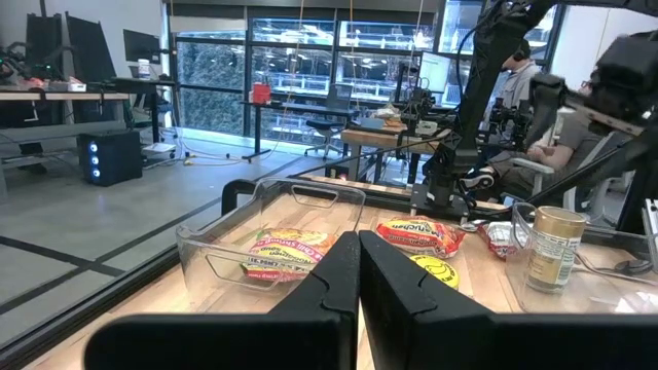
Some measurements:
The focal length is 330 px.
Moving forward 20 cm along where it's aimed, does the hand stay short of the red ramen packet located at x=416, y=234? yes
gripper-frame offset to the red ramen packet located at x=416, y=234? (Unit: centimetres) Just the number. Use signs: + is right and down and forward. +12.5, +19.5, +38.1
